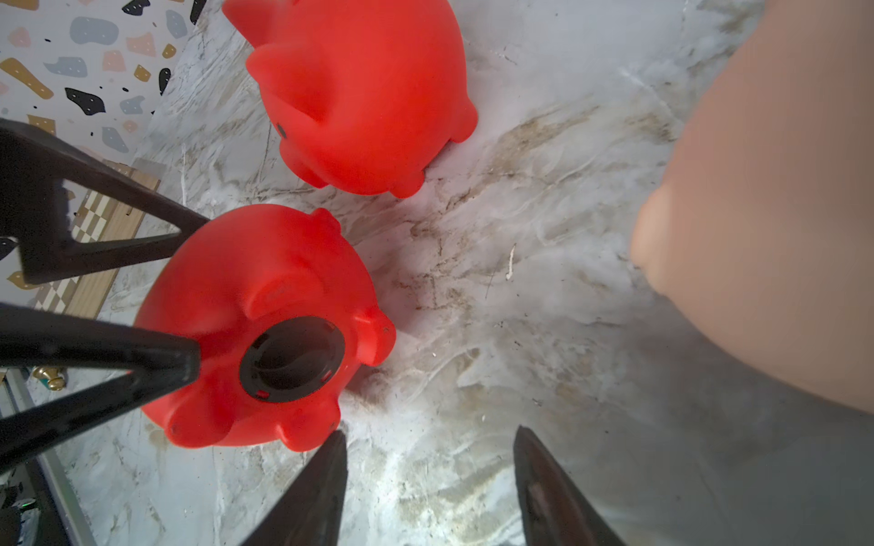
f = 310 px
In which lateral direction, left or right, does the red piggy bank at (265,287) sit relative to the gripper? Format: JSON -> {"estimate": "left"}
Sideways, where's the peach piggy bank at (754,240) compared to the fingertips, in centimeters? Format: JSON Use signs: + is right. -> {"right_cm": 7}
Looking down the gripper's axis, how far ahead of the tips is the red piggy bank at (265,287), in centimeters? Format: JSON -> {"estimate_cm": 4}
